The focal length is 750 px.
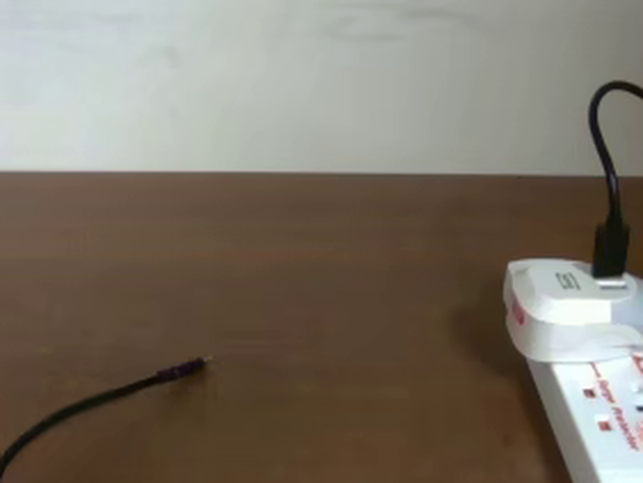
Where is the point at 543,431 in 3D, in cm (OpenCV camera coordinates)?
(10.8, 9.2, 35.8)

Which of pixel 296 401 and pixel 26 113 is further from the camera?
pixel 26 113

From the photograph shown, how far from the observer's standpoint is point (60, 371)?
0.39 m

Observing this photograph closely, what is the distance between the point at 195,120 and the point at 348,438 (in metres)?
0.34

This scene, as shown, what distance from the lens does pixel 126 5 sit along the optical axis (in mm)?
565

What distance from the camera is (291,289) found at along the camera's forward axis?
0.47 m

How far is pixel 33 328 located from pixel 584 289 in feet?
1.00

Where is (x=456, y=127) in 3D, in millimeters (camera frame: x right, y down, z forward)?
(112, -94, 617)

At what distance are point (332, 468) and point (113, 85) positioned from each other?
1.259ft

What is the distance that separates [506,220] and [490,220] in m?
0.01

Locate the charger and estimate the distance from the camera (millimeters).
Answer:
(582, 314), 354 millimeters

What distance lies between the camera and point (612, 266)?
371mm

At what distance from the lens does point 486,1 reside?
1.863ft

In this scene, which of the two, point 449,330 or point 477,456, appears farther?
point 449,330

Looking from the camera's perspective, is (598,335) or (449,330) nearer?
(598,335)

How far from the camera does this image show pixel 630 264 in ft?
1.66

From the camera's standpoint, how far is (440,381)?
0.39 metres

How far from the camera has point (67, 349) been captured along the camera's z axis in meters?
0.41
